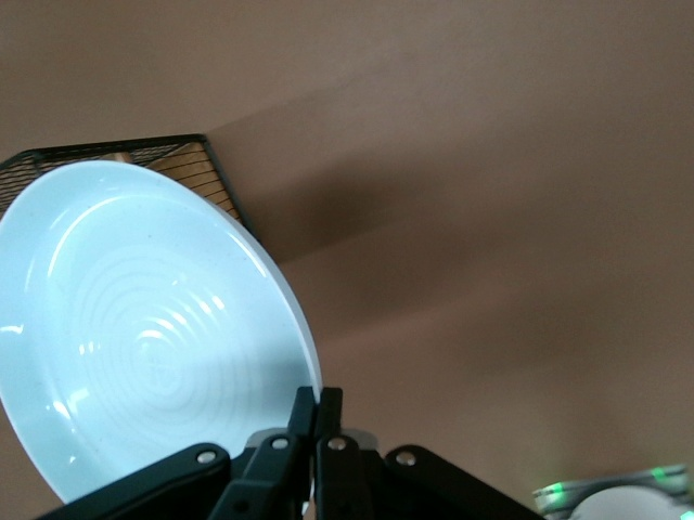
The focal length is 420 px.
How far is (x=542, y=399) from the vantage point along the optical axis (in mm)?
564

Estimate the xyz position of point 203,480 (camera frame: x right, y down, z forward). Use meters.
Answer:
(-0.036, 0.054, 0.103)

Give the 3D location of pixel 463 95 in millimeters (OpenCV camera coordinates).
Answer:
(123, -179, 451)

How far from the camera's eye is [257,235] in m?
0.547

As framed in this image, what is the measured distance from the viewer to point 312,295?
0.564 metres

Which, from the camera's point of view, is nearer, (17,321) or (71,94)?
(17,321)

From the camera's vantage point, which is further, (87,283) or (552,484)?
(552,484)

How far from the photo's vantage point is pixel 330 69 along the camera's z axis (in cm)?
46.3

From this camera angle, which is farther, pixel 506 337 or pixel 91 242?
pixel 506 337

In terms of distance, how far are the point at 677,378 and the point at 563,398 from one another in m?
0.136

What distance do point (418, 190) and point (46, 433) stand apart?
16.06 inches

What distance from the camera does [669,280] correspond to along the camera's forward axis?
48.4cm

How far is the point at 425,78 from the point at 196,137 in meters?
0.270

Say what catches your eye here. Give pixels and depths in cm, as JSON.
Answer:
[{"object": "plate", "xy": [141, 325], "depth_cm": 18.4}]

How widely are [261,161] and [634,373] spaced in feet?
1.773

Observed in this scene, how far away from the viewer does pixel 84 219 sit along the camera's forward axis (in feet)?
0.575

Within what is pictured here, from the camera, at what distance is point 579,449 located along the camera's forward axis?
582 millimetres

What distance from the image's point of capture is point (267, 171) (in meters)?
0.514
